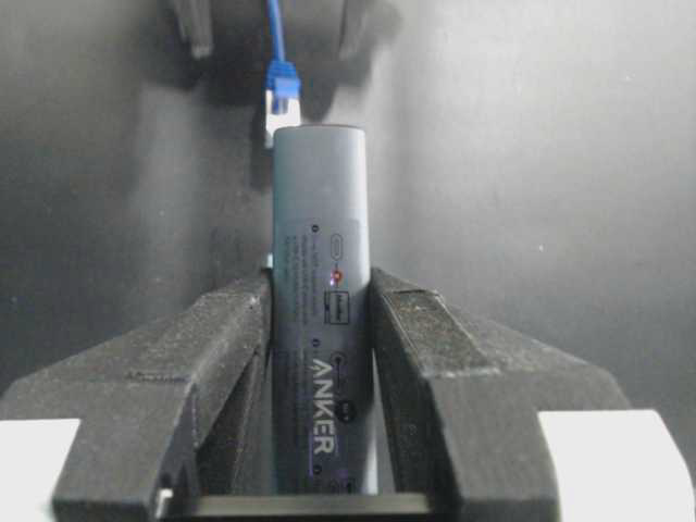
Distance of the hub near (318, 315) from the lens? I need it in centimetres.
15 centimetres
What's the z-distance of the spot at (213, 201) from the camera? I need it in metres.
0.28 metres
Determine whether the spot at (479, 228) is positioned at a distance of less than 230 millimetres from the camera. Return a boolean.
False
